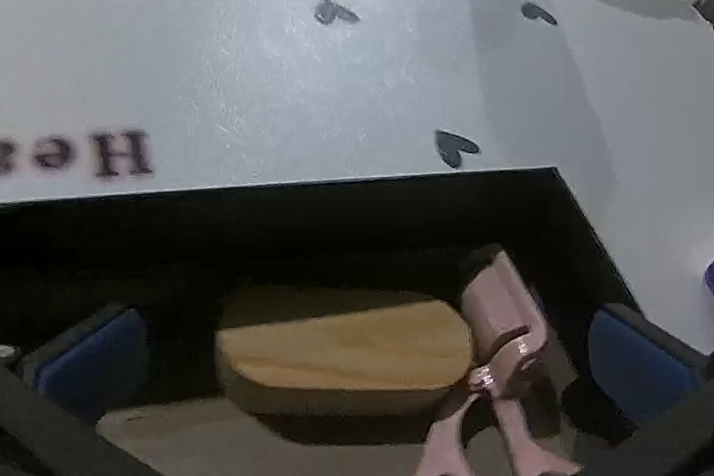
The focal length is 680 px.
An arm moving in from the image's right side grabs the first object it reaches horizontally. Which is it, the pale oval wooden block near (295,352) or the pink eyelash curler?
The pink eyelash curler.

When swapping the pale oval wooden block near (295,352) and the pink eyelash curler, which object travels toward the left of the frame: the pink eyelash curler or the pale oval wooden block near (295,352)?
The pink eyelash curler.

